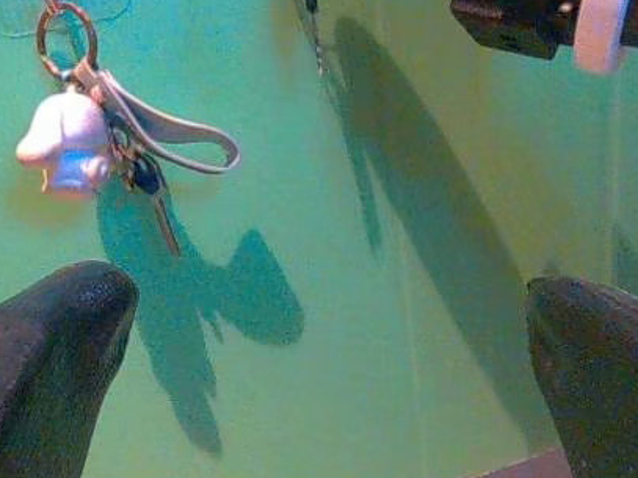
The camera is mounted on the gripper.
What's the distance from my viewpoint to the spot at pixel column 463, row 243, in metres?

It's roughly 0.318 m from the lens.

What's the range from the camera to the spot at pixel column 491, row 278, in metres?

Depth: 0.331 m.

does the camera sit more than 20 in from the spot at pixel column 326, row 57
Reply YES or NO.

NO.

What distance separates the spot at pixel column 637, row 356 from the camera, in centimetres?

That's 7.7 cm.

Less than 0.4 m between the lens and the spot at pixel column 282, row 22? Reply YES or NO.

YES.

